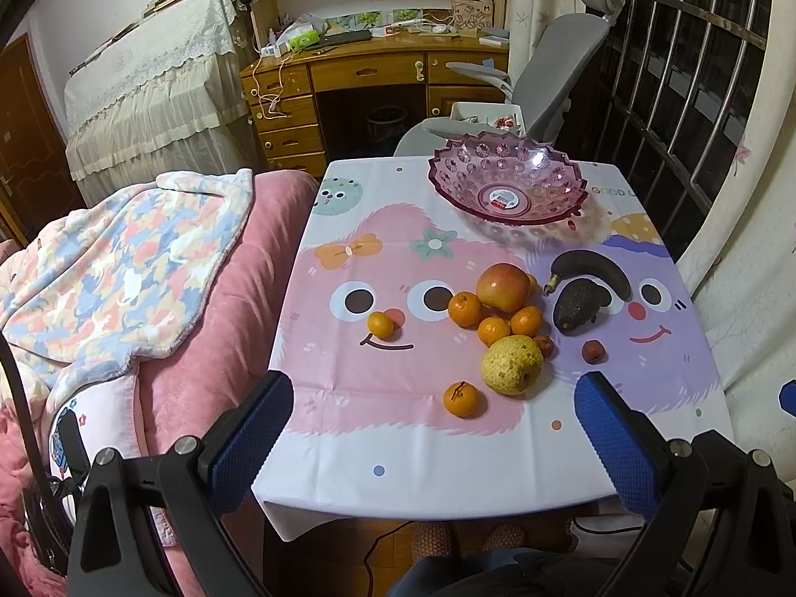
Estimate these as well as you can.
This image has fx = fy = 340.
would the red apple at [503, 286] travel farther from the camera or closer to it on its way to the bookshelf at [268, 10]? Answer: Farther
Horizontally in the photo, is the path from the red apple at [503, 286] to the bookshelf at [268, 10] to the right or to the left? Answer: Left
Tell me whether the red apple at [503, 286] needs to go down or up in the image to reach the bookshelf at [268, 10]. Answer: Up
Hey, quick question: would the red apple at [503, 286] be too wide for the gripper if the fingers open to 0.03 m? (Y/N) Answer: Y
